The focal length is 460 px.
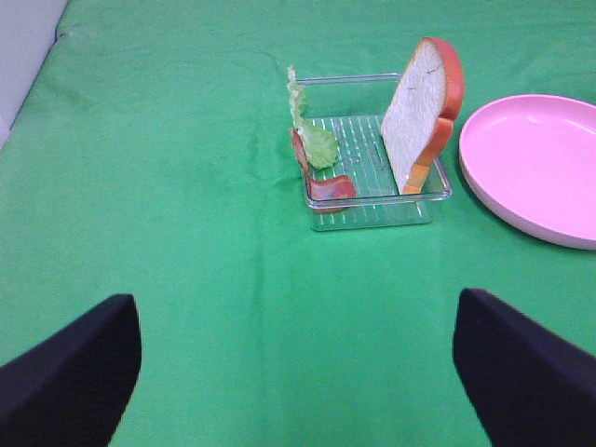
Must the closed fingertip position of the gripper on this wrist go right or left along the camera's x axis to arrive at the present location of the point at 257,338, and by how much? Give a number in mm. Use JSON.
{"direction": "left", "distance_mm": 31}

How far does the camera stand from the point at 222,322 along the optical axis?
38.3 cm

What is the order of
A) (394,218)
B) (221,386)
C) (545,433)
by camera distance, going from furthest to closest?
(394,218) > (221,386) > (545,433)

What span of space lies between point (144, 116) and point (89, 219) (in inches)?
6.26

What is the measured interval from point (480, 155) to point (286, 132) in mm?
217

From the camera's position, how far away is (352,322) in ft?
1.261

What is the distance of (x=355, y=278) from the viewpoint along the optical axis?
41.1 centimetres

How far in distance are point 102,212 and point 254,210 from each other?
5.90 inches

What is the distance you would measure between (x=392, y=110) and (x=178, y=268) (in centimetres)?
27.8

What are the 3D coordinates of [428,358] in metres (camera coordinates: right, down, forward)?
(0.105, 0.123, 0.366)

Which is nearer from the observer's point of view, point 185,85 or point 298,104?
point 298,104

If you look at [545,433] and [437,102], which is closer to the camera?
[545,433]

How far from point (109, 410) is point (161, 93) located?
53.3 centimetres

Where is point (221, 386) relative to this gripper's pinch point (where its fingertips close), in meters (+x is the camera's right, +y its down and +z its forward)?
(-0.057, 0.107, 0.229)

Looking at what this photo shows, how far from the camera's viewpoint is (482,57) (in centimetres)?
64.3

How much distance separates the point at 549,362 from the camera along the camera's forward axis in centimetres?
8.2

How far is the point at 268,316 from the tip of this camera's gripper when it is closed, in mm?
275

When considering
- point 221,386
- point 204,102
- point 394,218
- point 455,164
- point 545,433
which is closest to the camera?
point 545,433

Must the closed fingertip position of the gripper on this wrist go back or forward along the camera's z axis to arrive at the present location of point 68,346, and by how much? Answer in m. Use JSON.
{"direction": "back", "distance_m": 0.031}

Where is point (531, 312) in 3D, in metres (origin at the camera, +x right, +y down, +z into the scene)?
(0.199, 0.093, 0.392)

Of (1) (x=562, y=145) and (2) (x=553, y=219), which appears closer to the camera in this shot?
(2) (x=553, y=219)

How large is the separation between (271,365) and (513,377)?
0.946 feet

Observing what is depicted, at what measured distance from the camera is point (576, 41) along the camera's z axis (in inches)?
26.48

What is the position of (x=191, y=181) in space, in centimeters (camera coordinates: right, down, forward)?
(-11.1, -2.3, 48.7)

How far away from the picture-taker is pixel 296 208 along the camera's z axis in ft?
1.523

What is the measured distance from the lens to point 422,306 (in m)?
0.395

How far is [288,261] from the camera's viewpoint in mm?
422
